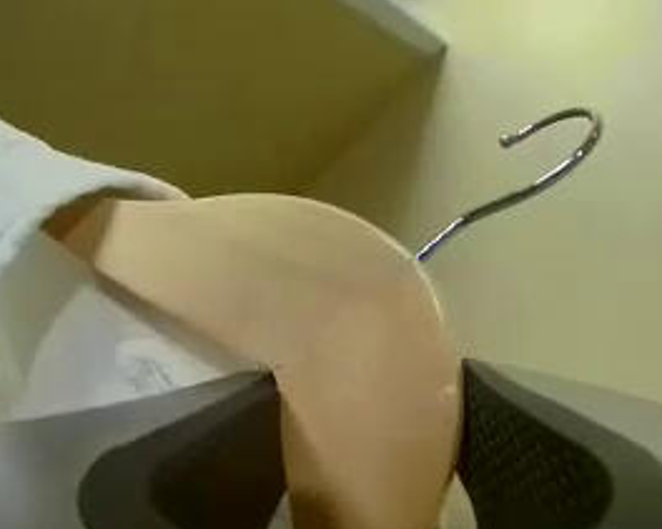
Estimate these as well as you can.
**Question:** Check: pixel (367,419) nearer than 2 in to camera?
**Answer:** No

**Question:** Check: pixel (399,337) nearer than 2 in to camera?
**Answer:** No

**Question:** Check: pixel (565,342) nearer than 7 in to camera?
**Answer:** No

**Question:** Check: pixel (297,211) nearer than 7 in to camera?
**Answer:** Yes

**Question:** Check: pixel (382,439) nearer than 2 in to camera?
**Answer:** No

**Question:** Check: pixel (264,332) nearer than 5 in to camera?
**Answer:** Yes

